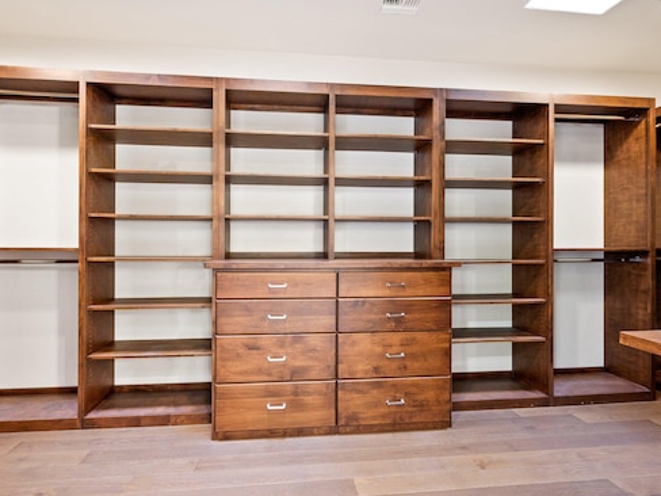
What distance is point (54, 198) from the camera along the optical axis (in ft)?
9.27

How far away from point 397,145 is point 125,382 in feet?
8.56

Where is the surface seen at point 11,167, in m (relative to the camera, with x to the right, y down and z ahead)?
(-2.22, -0.56, 2.77)

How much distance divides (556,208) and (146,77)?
3.17 m

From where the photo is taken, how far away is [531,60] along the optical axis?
3.23m

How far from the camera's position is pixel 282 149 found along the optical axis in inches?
119

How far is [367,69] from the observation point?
3.12 metres

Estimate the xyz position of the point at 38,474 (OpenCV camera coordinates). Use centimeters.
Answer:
(-144, 112, 199)

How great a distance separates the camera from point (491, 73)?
328 cm

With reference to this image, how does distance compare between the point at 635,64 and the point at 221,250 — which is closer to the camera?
the point at 221,250

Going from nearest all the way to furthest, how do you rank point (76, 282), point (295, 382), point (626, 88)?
1. point (295, 382)
2. point (76, 282)
3. point (626, 88)

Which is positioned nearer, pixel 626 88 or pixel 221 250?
pixel 221 250

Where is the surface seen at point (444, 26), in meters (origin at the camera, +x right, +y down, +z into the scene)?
(0.73, -1.43, 2.67)

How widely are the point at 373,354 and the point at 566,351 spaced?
77.9 inches

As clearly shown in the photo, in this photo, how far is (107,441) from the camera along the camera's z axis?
2.35 meters

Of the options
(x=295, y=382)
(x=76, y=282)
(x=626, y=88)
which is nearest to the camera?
(x=295, y=382)

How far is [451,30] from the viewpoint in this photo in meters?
2.73

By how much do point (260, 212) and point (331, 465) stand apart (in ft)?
5.62

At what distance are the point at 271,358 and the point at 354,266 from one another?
722 mm

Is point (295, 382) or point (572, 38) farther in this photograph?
point (572, 38)

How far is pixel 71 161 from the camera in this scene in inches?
112

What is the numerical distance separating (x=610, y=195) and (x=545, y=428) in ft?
6.47

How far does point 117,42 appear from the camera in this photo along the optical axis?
283 cm
